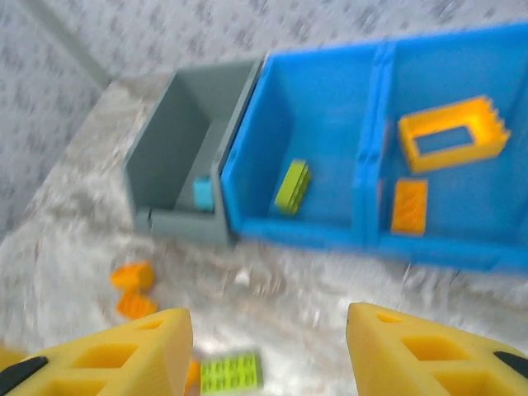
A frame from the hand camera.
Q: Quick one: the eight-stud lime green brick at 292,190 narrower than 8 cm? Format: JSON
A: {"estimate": true}
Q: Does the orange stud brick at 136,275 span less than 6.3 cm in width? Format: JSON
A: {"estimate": true}
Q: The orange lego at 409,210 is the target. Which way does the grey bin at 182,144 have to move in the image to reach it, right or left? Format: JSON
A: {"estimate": "right"}
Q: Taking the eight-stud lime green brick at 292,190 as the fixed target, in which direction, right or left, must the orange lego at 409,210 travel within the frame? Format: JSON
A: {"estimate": "left"}
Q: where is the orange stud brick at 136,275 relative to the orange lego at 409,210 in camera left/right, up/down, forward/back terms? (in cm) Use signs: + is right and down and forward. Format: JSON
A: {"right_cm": -32.5, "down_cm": 8.8, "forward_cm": 7.3}
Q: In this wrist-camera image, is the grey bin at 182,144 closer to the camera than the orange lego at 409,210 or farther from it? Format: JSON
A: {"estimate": "farther"}
